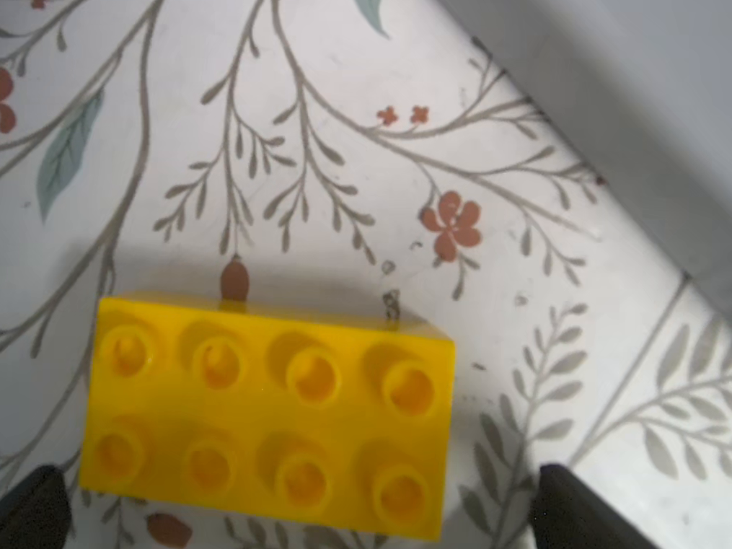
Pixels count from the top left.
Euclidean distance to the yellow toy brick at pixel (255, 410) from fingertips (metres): 0.021
